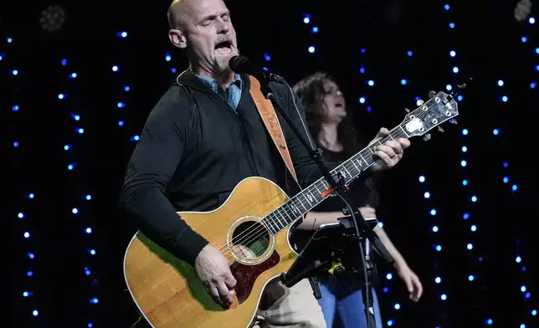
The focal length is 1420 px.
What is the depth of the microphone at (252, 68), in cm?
538.3
